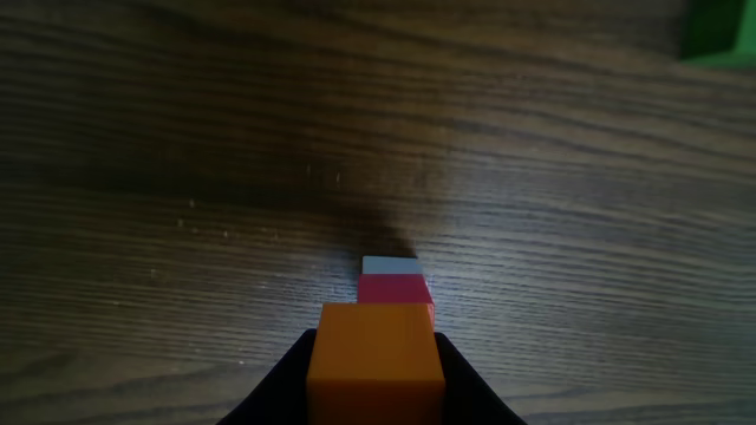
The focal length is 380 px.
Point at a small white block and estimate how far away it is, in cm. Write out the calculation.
Position in the image: (390, 266)
Endpoints: (362, 265), (419, 265)
Apparent span = 419 - 362 = 57 px
Real span ≈ 2.6 cm
Distance = focal length × real span / apparent span = 380 × 2.6 / 57 = 17.3 cm
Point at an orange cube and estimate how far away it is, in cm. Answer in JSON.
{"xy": [376, 355], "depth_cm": 7.4}
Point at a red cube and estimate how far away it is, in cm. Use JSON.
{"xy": [396, 289], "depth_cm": 13.8}
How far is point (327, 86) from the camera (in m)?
0.161
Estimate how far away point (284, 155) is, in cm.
16.6
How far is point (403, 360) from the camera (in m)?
0.073
